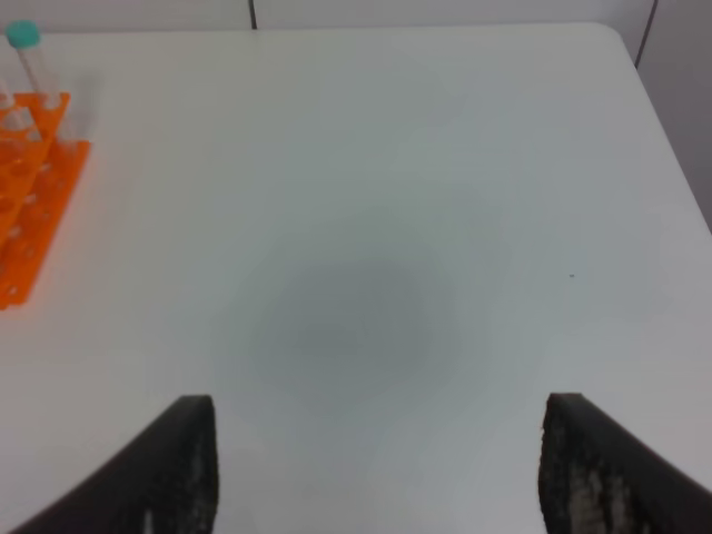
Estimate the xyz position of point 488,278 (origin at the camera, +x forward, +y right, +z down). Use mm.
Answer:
(463, 89, 7)

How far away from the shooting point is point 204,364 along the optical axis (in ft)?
1.378

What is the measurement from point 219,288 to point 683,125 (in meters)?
0.572

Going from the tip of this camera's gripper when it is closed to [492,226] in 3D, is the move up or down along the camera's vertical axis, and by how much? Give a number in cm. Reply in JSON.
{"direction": "up", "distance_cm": 6.0}

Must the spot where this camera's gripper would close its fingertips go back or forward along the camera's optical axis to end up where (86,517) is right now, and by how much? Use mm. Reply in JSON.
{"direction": "back", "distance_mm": 40}

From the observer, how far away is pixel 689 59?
2.302 feet

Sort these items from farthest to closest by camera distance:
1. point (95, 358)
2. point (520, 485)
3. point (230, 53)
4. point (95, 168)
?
point (230, 53)
point (95, 168)
point (95, 358)
point (520, 485)

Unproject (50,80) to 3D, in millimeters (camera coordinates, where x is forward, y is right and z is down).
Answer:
(507, -228, -139)

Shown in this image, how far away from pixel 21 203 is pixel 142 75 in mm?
220

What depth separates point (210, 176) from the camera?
1.755ft

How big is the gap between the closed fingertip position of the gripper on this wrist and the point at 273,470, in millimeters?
271

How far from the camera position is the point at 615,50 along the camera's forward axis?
651mm

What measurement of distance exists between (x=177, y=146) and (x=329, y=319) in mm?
221

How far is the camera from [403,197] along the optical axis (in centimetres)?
51.7

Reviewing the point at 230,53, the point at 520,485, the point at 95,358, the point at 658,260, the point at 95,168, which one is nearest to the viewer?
the point at 520,485

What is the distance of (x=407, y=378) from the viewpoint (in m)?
0.411

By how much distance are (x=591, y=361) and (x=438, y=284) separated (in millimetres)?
108

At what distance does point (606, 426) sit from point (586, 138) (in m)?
0.501

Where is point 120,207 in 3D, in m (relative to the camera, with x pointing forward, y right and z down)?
(0.512, -0.179, -0.045)

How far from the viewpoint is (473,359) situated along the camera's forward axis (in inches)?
16.52

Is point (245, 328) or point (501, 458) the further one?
point (245, 328)

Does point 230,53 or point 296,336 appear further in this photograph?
point 230,53

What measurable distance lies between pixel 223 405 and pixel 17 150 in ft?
0.805

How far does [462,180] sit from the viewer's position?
52.9 centimetres

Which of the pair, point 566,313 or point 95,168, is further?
point 95,168

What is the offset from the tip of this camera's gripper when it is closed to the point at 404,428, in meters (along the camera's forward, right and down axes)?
(0.269, 0.024, 0.063)

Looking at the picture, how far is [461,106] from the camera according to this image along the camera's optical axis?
594mm
